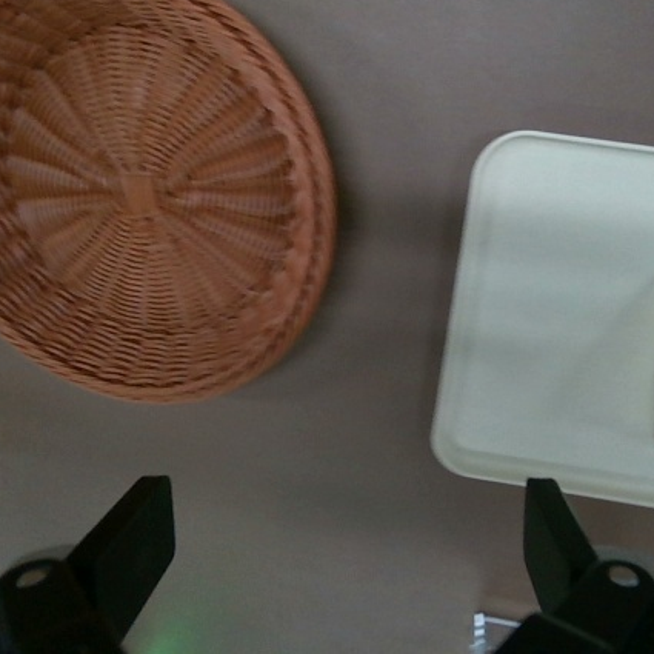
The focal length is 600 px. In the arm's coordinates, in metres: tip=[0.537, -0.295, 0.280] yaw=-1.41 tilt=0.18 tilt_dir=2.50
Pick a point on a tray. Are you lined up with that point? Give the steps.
Tray: pixel (580, 223)
Spot straight below the gripper: (429, 254)
Offset right in the picture ≈ 0.103 m
Offset up in the picture ≈ 0.023 m
Picture right, in the arm's axes = (cos(yaw), sin(yaw)) = (cos(-1.41), sin(-1.41)) = (0.160, -0.987)
Picture up, in the arm's axes = (-sin(yaw), cos(yaw)) = (0.987, 0.160)
Move = offset right × picture right + offset up × picture up = 0.103 × (0.160, -0.987) + 0.023 × (0.987, 0.160) = (0.039, -0.098) m
Goal = tip + move = (0.537, -0.295) + (0.039, -0.098) = (0.576, -0.393) m
Length of the move = √(0.039² + (-0.098)²) = 0.105 m
Lined up (within 0.02 m)? 0.105 ≥ 0.02, so no
